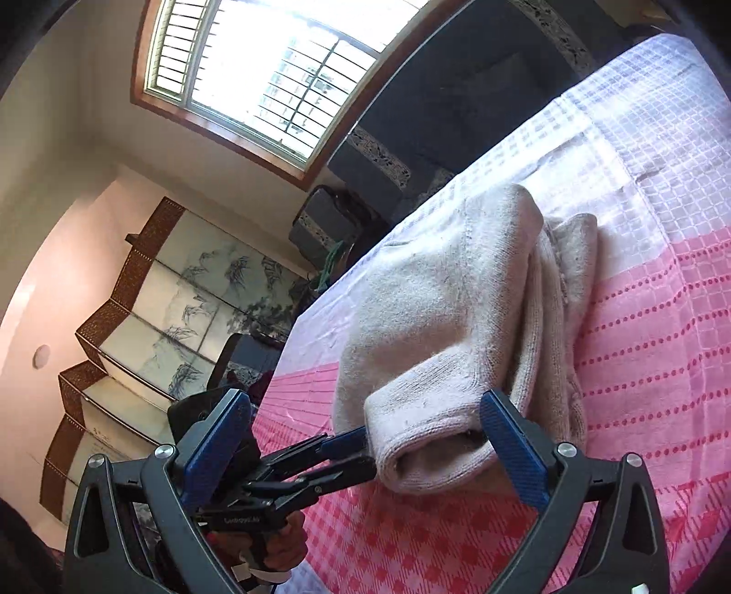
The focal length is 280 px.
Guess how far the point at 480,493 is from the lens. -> The depth is 139 mm.
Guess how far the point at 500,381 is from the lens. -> The depth is 128 mm.
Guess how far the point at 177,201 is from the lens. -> The depth is 1903 mm.
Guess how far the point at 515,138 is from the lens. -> The depth is 301 mm.
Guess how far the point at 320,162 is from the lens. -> The depth is 1559 mm.
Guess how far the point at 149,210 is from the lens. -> The depth is 1816 mm.
